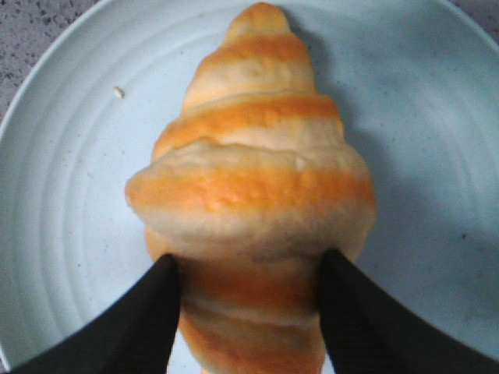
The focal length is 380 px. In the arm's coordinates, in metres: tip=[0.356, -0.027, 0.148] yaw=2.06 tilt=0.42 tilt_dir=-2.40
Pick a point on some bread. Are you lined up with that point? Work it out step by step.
Bread: pixel (253, 195)
Going straight down, the gripper lands at: (254, 282)
Gap right in the image: about 0.002 m
Gap up in the image: about 0.027 m
Image right, in the arm's axes = (cos(yaw), sin(yaw)) = (cos(2.06), sin(2.06)) = (-0.470, 0.883)
Image up, in the arm's axes = (-sin(yaw), cos(yaw)) = (-0.883, -0.470)
Move = gap right * image right + gap up * image up = 0.002 * (-0.470, 0.883) + 0.027 * (-0.883, -0.470) = (-0.025, -0.011) m
Goal = tip + move = (0.356, -0.027) + (-0.025, -0.011) = (0.331, -0.038) m
Length of the move = sqrt((-0.025)^2 + (-0.011)^2) = 0.027 m
Lined up (within 0.02 m)? 0.027 >= 0.02, so no
